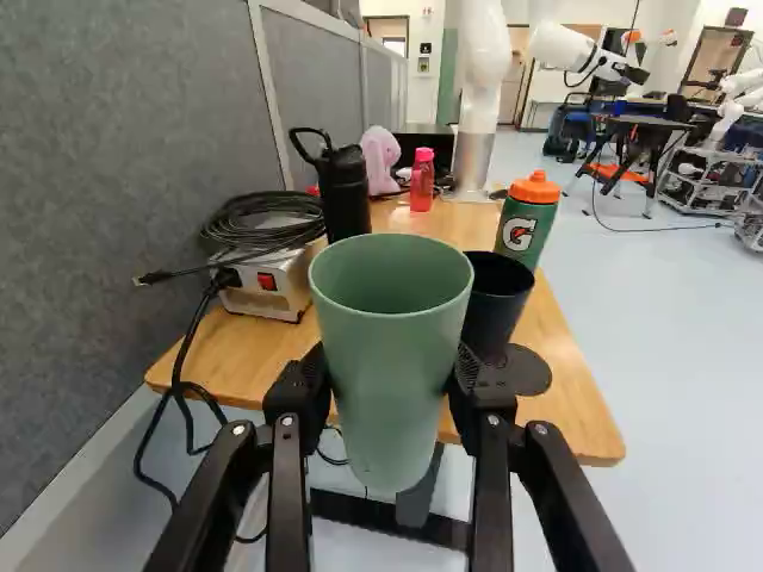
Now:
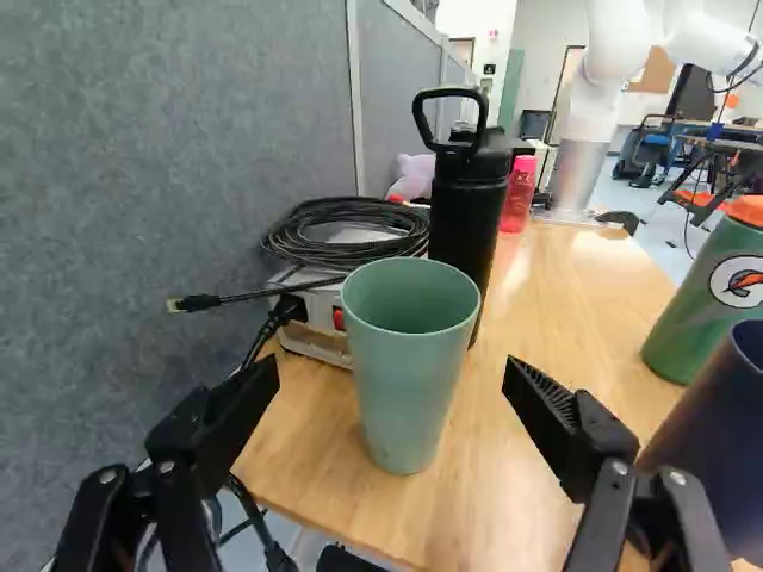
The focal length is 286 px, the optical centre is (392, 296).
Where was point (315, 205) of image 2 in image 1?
[242, 200]
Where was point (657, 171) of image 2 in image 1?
[580, 145]
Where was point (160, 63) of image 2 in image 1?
[106, 106]
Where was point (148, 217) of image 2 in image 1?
[110, 218]
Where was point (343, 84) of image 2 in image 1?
[259, 92]
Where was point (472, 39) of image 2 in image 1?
[407, 17]
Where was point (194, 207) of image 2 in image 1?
[143, 208]
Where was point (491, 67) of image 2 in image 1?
[427, 46]
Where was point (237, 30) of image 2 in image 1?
[161, 69]
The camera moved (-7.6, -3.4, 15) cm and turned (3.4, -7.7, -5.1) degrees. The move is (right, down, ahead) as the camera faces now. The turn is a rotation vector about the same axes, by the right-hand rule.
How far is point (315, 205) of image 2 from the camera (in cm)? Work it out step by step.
In image 1: (242, 200)
Lens distortion: small
Without the rotation = (242, 200) rotated by (-3.4, 7.7, 5.1) degrees = (298, 213)
Shift in x = 298 − 315 = -17 px
Pixels from centre = 298 − 392 = -94 px
Depth = (focal length × move right − pixels from centre × move ahead) ÷ shift = (286 × (-7.6) − (-94) × 15) ÷ (-17) = (-2173.6 − (-1410)) ÷ (-17) = -763.6 ÷ (-17) = 44.9 cm
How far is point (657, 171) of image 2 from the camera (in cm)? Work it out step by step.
In image 1: (580, 145)
Lens distortion: small
Without the rotation = (580, 145) rotated by (-3.4, 7.7, 5.1) degrees = (648, 171)
Shift in x = 648 − 657 = -9 px, too small to triangulate
Depth ≈ 441.8 cm
